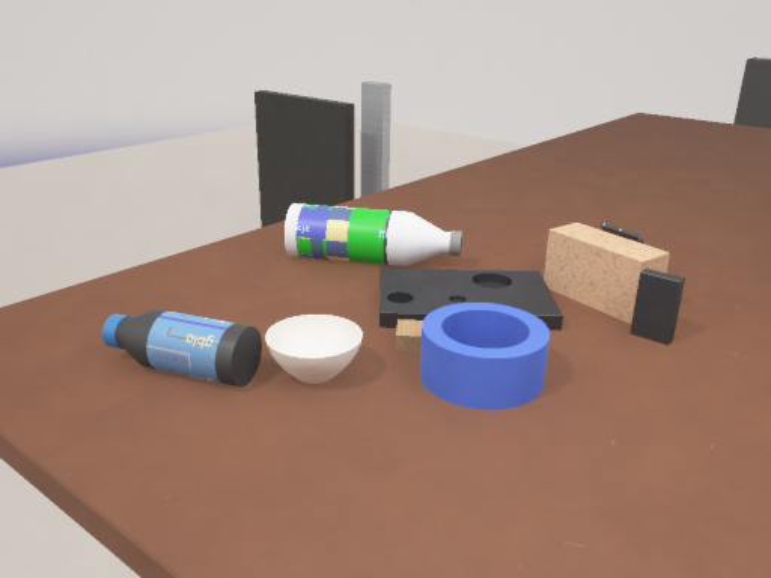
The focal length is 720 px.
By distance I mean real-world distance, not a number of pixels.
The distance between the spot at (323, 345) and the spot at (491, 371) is 166 mm.
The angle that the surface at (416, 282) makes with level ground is 0 deg.
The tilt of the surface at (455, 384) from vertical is 0 deg.
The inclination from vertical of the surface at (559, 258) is 0 deg.
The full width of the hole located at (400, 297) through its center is 29 mm.
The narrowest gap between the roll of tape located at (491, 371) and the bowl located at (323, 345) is 52 mm.
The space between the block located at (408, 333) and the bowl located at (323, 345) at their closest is 49 mm.
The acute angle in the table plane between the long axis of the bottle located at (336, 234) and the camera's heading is 79 deg.
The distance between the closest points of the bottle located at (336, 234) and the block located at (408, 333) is 160 mm.
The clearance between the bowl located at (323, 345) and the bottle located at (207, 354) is 7 mm.
